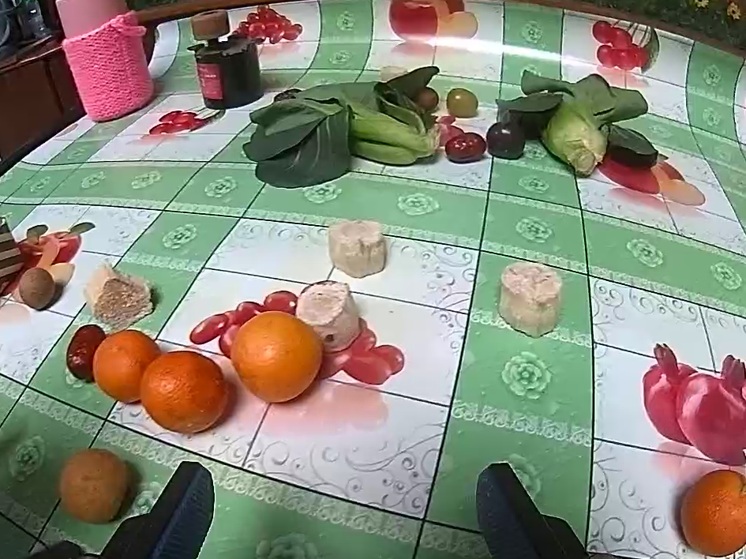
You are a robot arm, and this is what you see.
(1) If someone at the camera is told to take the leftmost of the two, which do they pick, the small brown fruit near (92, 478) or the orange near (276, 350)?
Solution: the small brown fruit
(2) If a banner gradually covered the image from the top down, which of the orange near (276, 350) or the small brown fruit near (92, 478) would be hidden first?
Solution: the orange
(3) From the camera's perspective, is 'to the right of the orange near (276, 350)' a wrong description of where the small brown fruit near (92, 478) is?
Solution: yes
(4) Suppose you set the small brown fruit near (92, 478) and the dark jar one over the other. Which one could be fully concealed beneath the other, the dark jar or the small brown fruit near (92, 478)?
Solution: the small brown fruit
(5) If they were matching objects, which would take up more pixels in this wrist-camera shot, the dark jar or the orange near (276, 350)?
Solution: the orange
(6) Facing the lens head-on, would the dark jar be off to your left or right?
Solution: right
